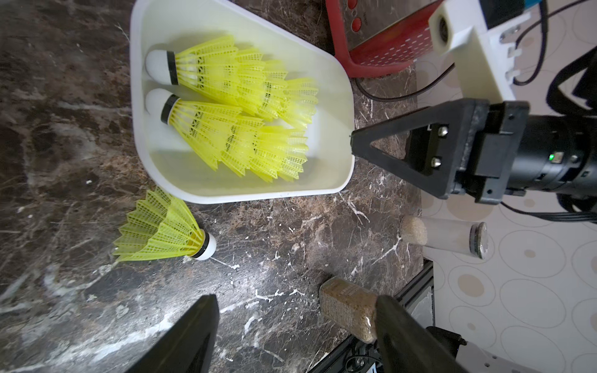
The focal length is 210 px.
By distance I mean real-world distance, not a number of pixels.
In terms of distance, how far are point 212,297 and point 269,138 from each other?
0.536 ft

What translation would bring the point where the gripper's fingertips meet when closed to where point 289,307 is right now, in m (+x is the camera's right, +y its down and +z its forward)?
(-0.008, 0.116, 0.209)

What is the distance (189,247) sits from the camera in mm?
192

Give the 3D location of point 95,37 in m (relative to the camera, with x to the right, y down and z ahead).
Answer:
(-0.169, -0.118, 0.176)

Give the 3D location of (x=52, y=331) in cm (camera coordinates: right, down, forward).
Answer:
(-18.7, 10.5, 16.0)

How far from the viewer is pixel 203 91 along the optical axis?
205 mm

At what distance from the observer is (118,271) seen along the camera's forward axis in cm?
18.5

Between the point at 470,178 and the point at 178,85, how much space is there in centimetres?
27.0

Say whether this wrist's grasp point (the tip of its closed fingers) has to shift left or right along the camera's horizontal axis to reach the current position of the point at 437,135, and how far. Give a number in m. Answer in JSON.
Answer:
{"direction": "right", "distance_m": 0.104}

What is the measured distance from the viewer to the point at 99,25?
0.178m

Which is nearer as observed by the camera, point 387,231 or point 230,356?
point 230,356

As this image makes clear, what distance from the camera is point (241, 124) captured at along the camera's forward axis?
211 mm

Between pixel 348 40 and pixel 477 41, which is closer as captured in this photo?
pixel 477 41

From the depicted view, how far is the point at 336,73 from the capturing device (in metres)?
0.280

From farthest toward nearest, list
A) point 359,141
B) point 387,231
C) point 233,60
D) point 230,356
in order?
point 387,231, point 230,356, point 233,60, point 359,141

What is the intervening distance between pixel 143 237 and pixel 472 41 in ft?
0.926

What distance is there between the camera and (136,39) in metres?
0.141

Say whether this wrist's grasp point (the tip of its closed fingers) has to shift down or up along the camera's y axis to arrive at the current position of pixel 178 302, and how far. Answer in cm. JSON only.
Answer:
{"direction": "down", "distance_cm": 6.2}

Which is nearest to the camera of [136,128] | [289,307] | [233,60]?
[136,128]

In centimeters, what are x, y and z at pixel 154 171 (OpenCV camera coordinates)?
(-9.9, -1.0, 14.7)

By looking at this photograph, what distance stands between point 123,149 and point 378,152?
0.734 feet

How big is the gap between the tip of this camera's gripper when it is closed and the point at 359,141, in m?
0.129

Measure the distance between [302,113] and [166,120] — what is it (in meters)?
0.145

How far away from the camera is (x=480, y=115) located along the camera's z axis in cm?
13.8

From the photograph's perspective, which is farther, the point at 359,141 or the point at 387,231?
the point at 387,231

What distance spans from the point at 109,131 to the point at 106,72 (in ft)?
0.157

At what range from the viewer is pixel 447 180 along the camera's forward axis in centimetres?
15.2
